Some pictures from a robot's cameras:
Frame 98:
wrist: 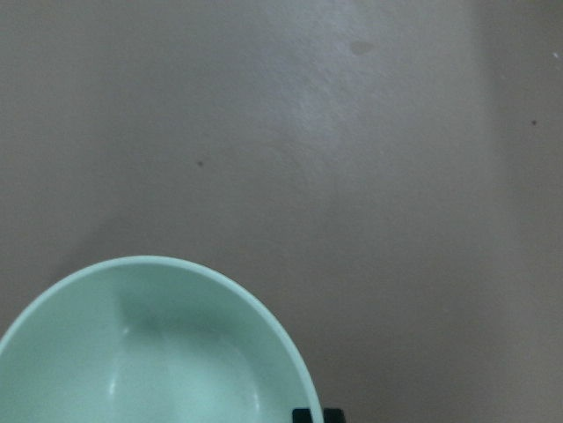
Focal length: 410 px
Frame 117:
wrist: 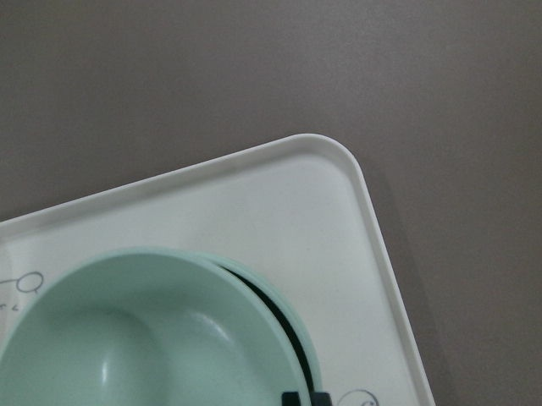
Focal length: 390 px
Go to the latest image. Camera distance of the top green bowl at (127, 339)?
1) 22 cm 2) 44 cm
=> 1)
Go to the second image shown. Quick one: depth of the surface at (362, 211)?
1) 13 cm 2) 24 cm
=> 2)
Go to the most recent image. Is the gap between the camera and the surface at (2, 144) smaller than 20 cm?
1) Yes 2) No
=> 2)
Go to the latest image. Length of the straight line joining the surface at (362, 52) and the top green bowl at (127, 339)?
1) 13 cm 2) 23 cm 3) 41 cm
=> 2)
